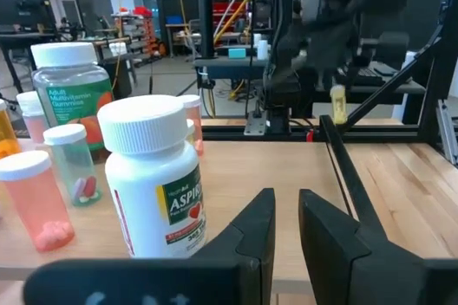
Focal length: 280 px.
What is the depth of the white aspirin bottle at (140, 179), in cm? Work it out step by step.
True size ≈ 4.8 cm
Edges: (107, 184), (199, 171)
Size in pixels = √((199 − 107)² + (184 − 171)²) = 93 px
Distance = focal length × true size ÷ size in pixels = 280 × 4.8 ÷ 93 = 14.5 cm
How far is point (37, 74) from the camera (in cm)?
25.3
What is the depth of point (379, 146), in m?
0.659
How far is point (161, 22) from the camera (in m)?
4.932
